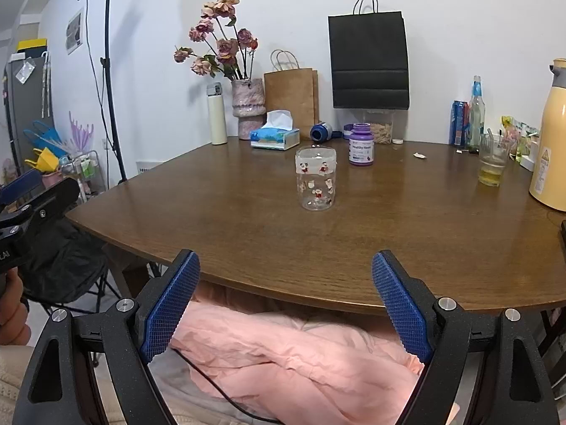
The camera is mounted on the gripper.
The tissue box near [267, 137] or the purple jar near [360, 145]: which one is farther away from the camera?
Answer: That's the tissue box.
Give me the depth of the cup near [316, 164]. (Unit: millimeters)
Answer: 385 millimeters.
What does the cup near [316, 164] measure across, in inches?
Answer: Roughly 2.4 inches.
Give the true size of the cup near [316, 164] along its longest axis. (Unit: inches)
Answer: It comes to about 4.0 inches.
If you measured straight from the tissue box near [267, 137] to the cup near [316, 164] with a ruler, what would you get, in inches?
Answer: Around 17.9 inches.
